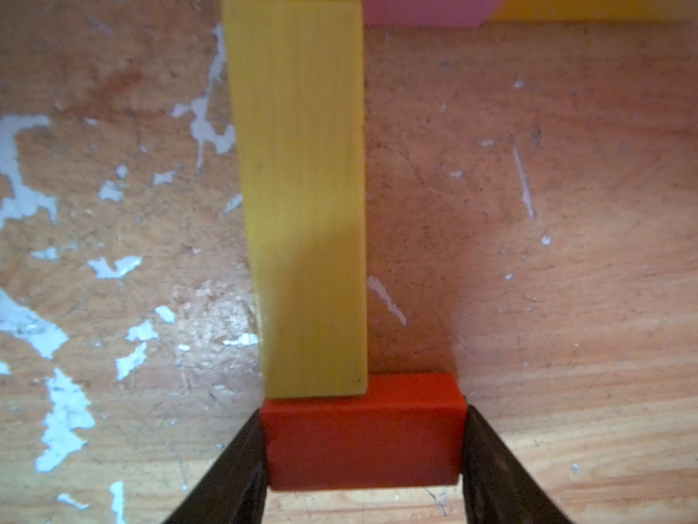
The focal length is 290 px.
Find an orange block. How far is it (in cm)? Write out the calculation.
Pixel: (381, 439)
Endpoints: (264, 435), (464, 428)
Apparent size = sqrt((464 - 264)^2 + (435 - 428)^2) = 200 px
Real size ≈ 5.7 cm
Distance from the camera = focal length * real size / apparent size = 290 * 5.7 / 200 = 8.3 cm
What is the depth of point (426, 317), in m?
0.10
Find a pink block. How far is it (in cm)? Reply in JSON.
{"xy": [419, 17], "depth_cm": 7.4}
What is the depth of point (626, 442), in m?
0.11
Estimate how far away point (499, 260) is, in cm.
9.4
